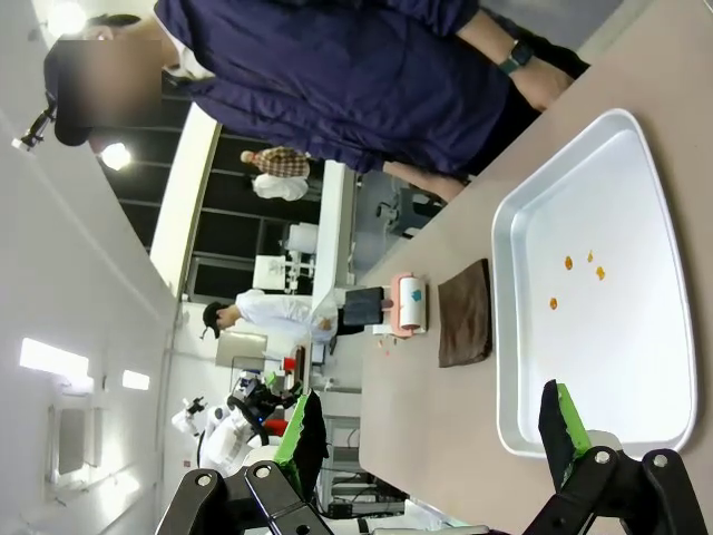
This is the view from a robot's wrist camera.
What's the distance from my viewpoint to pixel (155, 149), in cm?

Looks like 590.3 centimetres.

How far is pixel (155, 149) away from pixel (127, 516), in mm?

Around 5373 millimetres.

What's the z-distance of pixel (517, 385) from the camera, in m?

Approximately 0.501 metres.

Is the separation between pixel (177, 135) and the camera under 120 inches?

no

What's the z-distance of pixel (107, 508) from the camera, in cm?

Around 288.7 centimetres.

